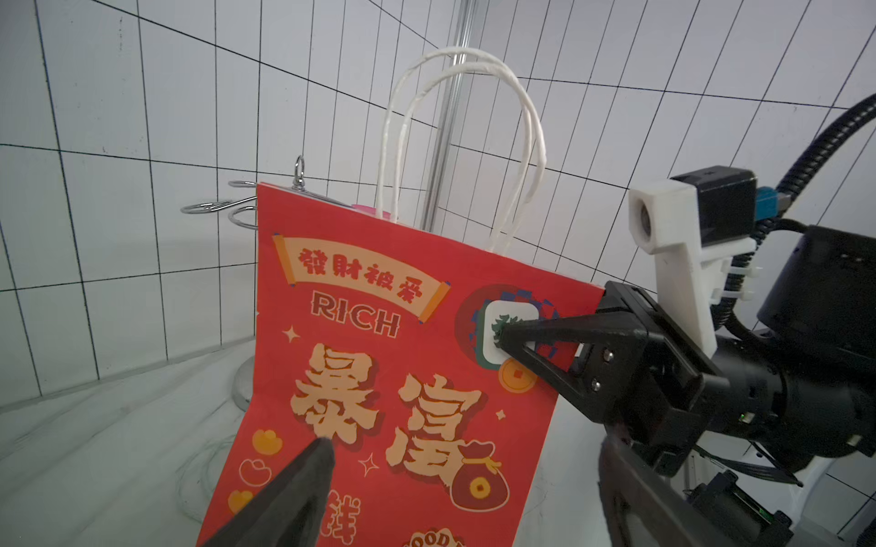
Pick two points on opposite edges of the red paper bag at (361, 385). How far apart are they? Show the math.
Physical span ≈ 21.1 cm
Edges: (255, 367), (550, 417)
Apparent span = sqrt((550 - 255)^2 + (417 - 367)^2) = 299 px
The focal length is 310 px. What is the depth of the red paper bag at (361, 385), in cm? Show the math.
Distance from the camera = focal length * physical span / apparent span = 310 * 21.1 / 299 = 21.9 cm
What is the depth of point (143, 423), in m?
0.393
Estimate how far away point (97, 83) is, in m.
0.358
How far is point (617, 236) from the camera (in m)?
0.637
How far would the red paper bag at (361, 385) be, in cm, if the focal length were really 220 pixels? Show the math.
Distance from the camera = focal length * physical span / apparent span = 220 * 21.1 / 299 = 15.5 cm
